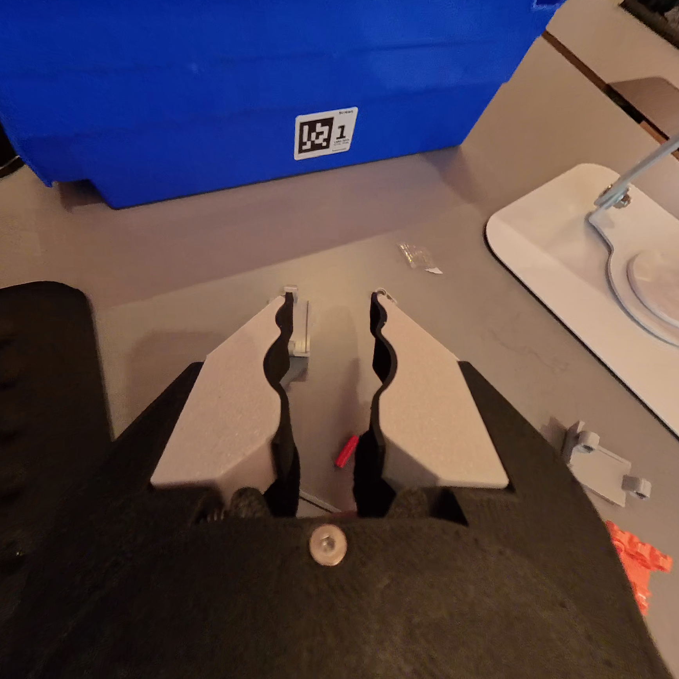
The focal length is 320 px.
how far away is pixel (539, 77) from the camera in this shot
=> roughly 12.8 in
Tell me the distance from the camera to pixel (8, 468).
=> roughly 4.6 in
Need to know the nearer one: pixel (106, 550) or pixel (159, 56).
=> pixel (106, 550)
How far from the camera would you say pixel (117, 124) is?
=> roughly 5.5 in
Depth to pixel (8, 391), please.
=> roughly 4.9 in
How far is pixel (115, 431) from where the picture was taken?
=> roughly 5.6 in
how far pixel (117, 124) from pixel (8, 468)
=> roughly 5.9 in
Determine the distance from pixel (106, 550) to pixel (8, 391).
=> roughly 4.8 in
